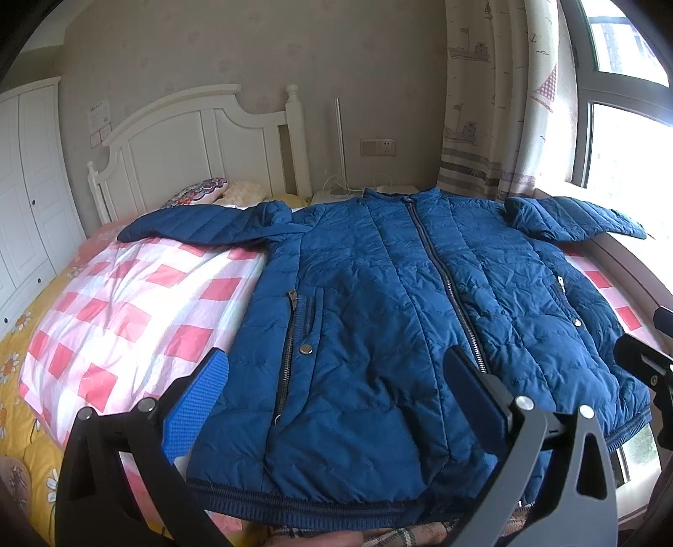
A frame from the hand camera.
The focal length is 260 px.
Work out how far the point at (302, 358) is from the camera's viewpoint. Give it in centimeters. 22.4 cm.
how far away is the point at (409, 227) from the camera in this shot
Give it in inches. It's about 17.2 in away.
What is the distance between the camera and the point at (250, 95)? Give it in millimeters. The depth is 986 mm.
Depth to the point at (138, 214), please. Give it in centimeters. Estimated at 125.5 cm.
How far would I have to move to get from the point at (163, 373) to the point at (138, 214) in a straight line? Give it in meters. Around 1.535 m.
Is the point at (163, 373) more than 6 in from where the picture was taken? yep
